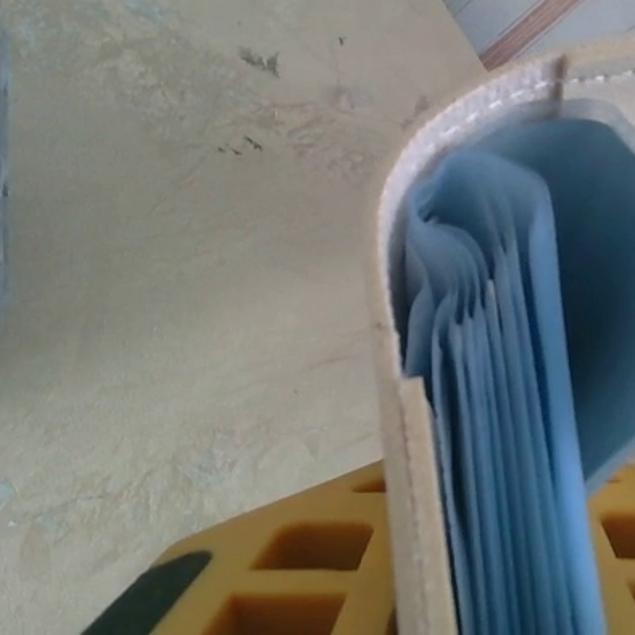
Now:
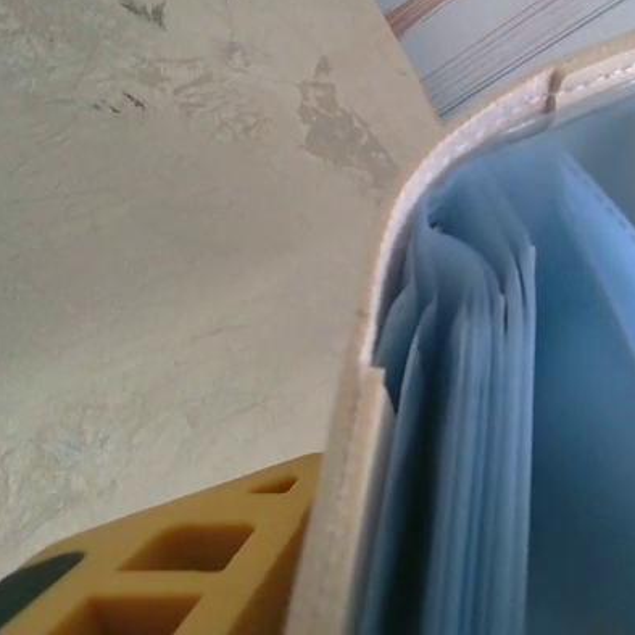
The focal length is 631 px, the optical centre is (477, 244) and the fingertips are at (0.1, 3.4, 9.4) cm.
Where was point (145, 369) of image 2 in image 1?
[268, 396]
